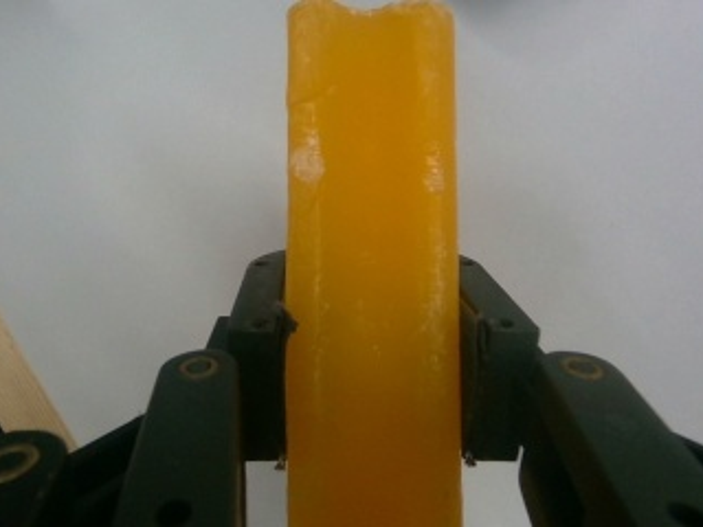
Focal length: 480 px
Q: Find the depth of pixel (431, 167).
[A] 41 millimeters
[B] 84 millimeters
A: [B] 84 millimeters
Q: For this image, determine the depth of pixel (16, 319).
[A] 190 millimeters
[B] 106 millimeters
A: [A] 190 millimeters
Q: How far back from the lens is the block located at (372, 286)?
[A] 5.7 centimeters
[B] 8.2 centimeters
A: [B] 8.2 centimeters
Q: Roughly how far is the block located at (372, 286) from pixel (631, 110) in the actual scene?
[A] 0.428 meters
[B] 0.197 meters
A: [B] 0.197 meters
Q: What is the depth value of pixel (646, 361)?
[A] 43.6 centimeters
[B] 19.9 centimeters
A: [B] 19.9 centimeters
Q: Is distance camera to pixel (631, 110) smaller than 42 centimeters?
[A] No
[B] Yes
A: [B] Yes
